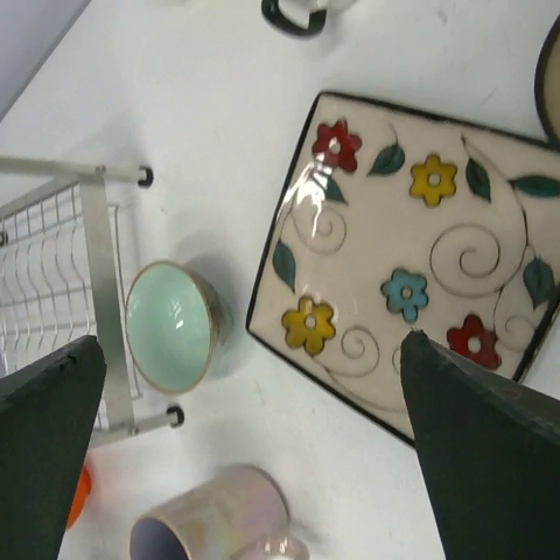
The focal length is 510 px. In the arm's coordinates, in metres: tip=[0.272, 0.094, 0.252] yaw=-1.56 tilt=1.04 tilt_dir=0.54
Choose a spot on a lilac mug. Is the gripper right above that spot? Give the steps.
Lilac mug: at (224, 522)
Going straight down, the gripper lands at: (485, 301)
Gap right in the picture ≈ -0.177 m
Gap up in the picture ≈ -0.179 m
Picture right, in the arm's axes = (cos(yaw), sin(yaw)) = (cos(-1.56), sin(-1.56)) = (0.011, -1.000)
Picture up, in the arm's axes = (-sin(yaw), cos(yaw)) = (1.000, 0.011)
Move = gap right * picture right + gap up * picture up = -0.177 * (0.011, -1.000) + (-0.179) * (1.000, 0.011) = (-0.181, 0.175) m
Target = tip + move = (0.272, 0.094) + (-0.181, 0.175) = (0.091, 0.269) m
Distance to move = sqrt((-0.181)^2 + 0.175^2) = 0.252 m
Lined up (within 0.02 m)? 0.252 >= 0.02, so no
